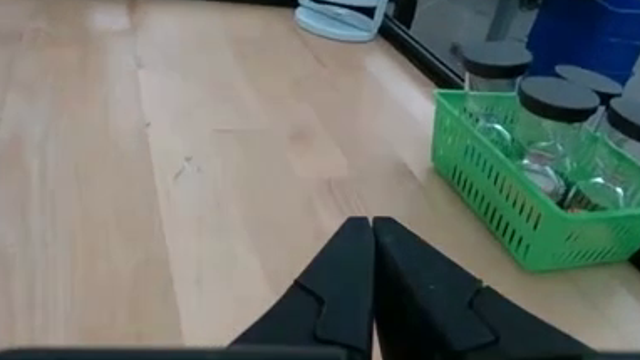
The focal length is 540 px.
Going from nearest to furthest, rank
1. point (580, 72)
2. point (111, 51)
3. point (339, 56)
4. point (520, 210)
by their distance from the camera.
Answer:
point (520, 210), point (580, 72), point (111, 51), point (339, 56)

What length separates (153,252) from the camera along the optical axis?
290mm

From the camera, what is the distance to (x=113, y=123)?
1.261 feet

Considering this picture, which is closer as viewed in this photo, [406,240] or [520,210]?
[406,240]

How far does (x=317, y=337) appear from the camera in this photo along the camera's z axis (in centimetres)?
6.1

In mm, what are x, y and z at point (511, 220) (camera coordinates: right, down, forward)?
(119, 25, 340)

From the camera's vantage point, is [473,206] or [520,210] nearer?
[520,210]

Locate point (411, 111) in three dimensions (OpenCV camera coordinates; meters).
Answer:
(0.085, -0.064, 0.503)

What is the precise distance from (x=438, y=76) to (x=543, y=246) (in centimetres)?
28.5

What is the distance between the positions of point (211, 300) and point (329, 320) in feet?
0.714

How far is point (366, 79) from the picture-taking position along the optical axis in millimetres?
542

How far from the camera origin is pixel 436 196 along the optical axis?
0.391m

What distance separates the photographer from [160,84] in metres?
0.447

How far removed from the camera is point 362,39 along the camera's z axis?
0.628 meters

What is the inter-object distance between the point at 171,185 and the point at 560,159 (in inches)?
9.65

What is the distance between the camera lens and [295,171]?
381 millimetres

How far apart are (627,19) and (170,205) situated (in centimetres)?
289.7
